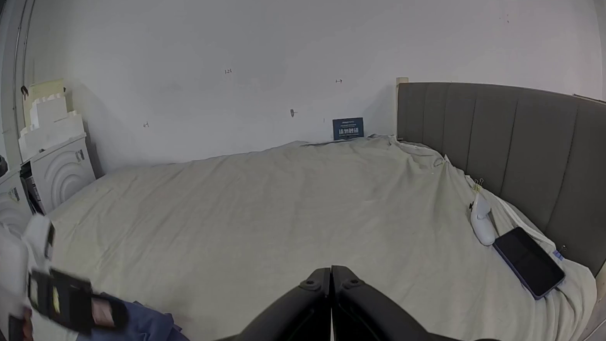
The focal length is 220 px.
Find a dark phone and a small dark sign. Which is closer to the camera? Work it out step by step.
Dark phone: at (516, 240), depth ≈ 32.9 cm
Small dark sign: at (343, 128), depth ≈ 124.7 cm
Compare the depths: 32.9 < 124.7
Closer to the camera: dark phone
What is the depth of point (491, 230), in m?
0.368
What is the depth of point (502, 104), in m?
0.420
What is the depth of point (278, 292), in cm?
32.2
